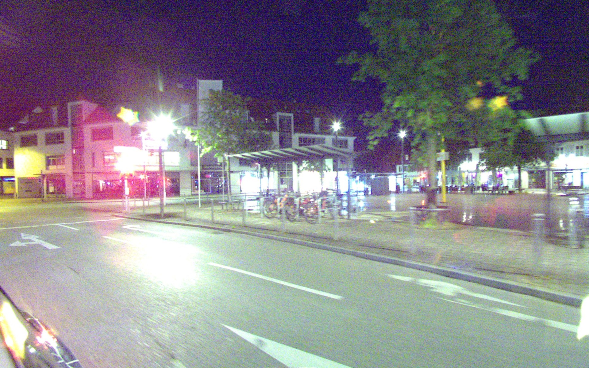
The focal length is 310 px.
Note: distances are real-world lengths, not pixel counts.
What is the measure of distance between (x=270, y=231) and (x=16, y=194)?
57030mm

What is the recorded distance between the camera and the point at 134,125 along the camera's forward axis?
4162cm

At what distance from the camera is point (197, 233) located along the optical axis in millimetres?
9963

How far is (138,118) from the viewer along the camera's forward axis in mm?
42084

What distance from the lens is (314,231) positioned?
8845mm

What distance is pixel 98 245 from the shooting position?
8114 mm

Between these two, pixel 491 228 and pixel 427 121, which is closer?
pixel 491 228

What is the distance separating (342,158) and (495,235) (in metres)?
5.23

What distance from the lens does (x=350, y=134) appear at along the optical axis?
6169cm

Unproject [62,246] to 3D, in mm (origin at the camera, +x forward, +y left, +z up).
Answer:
(8116, 6039, -1642)

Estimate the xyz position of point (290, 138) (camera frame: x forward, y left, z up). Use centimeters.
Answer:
(5446, -18, 776)

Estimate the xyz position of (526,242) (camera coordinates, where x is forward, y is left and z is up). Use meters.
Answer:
(6.37, -4.93, -1.19)

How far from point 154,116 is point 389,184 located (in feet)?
109

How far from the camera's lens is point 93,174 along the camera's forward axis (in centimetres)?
4243

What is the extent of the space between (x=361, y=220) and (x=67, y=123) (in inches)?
1953

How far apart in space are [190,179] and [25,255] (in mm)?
39305

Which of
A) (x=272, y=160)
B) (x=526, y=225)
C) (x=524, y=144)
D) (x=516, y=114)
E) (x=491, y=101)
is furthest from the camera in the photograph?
(x=524, y=144)

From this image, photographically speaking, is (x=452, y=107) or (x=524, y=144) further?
(x=524, y=144)

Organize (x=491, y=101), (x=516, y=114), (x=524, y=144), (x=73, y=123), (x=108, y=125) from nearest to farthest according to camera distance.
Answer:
(x=516, y=114) → (x=491, y=101) → (x=524, y=144) → (x=108, y=125) → (x=73, y=123)

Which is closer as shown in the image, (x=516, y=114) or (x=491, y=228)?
(x=516, y=114)

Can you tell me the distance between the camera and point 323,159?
11769mm

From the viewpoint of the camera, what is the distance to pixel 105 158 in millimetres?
41830

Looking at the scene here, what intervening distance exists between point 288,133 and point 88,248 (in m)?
47.4
